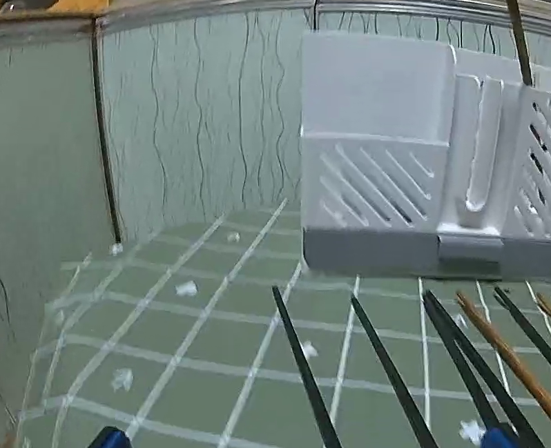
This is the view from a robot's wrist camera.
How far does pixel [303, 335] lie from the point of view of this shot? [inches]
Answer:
The camera is 10.0 inches from pixel [303, 335].
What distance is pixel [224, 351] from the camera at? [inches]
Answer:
The depth is 9.6 inches.
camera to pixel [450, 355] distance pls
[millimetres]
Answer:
230 millimetres from the camera.
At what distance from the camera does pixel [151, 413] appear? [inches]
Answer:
7.7 inches.
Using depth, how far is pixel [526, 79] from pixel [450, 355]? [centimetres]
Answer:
20.0 centimetres or so.
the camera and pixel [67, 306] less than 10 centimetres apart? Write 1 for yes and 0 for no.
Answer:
0
